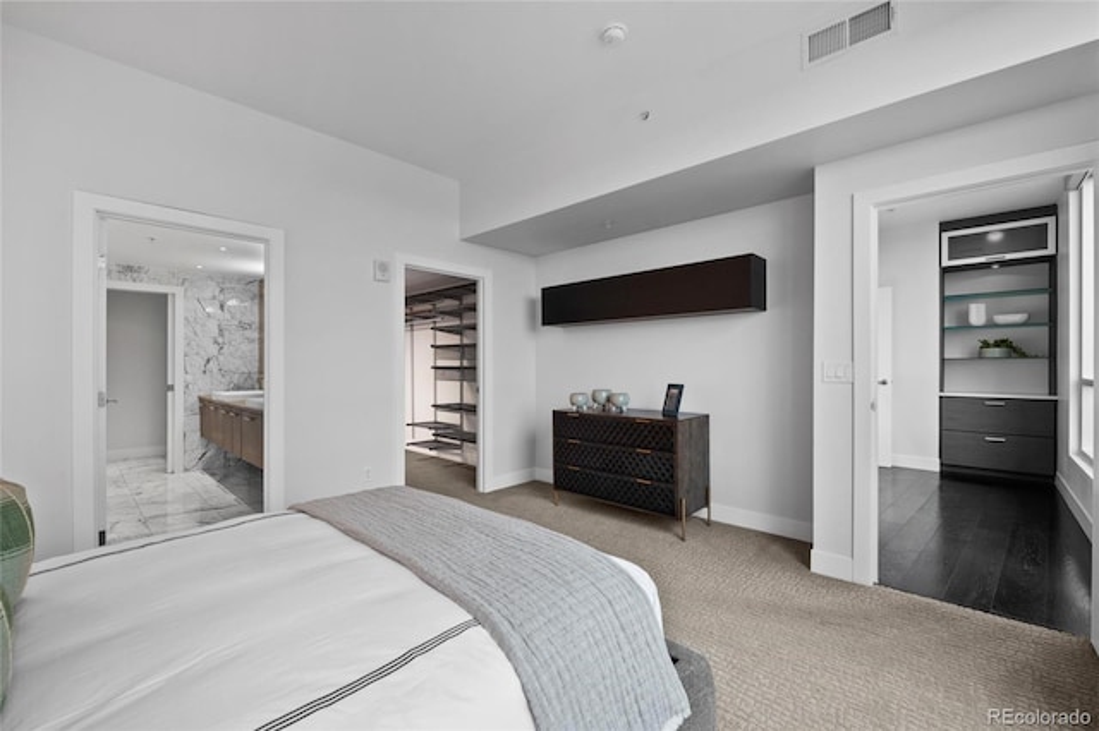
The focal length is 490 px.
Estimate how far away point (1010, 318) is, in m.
4.68
